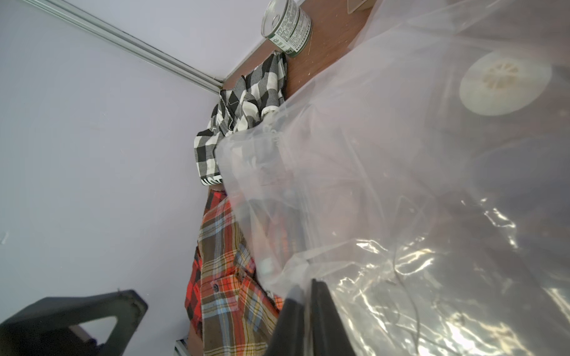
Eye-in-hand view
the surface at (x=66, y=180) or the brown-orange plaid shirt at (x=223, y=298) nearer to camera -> Going with the brown-orange plaid shirt at (x=223, y=298).
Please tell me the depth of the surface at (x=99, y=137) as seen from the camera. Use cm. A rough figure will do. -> Around 58cm.
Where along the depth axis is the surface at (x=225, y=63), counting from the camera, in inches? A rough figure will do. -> That's 27in.
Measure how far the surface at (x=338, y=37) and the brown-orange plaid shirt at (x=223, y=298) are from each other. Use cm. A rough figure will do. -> The distance is about 51cm.
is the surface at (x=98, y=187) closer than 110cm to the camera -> Yep.
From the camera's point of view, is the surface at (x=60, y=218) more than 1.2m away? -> Nope.
